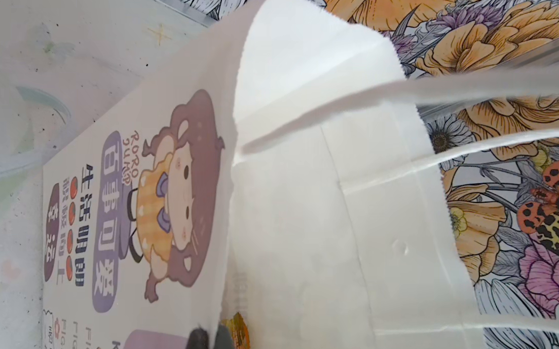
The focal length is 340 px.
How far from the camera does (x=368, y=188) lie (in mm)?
232

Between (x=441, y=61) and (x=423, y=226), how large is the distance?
0.59 metres

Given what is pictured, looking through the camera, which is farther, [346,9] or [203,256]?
[346,9]

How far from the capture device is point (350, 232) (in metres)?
0.24

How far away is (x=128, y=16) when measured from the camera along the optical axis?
40.4 centimetres

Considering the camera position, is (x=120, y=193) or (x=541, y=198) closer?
(x=120, y=193)

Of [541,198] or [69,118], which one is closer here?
[69,118]

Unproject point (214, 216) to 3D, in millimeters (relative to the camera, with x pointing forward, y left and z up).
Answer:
(103, 21, -12)

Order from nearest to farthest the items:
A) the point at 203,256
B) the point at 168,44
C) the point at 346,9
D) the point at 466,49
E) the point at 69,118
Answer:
the point at 203,256, the point at 69,118, the point at 168,44, the point at 346,9, the point at 466,49

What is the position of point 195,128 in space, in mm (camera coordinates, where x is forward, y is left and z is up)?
(120, 31, 16)

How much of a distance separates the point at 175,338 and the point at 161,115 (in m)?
0.08

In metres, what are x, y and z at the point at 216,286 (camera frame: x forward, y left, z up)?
(0.098, 0.019, -0.030)

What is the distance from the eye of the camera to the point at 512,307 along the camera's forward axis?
0.71 metres

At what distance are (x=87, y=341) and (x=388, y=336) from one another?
17.8 cm

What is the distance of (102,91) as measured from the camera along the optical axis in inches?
13.85

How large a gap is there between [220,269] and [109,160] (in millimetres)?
117

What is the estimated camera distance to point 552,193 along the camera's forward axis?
2.296ft

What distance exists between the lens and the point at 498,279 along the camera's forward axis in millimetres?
730

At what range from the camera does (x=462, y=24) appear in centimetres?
63.4

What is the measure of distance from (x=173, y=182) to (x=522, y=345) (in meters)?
0.77

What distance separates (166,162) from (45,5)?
336mm

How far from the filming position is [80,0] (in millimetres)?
361

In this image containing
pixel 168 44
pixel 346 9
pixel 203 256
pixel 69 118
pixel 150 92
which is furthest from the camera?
pixel 346 9
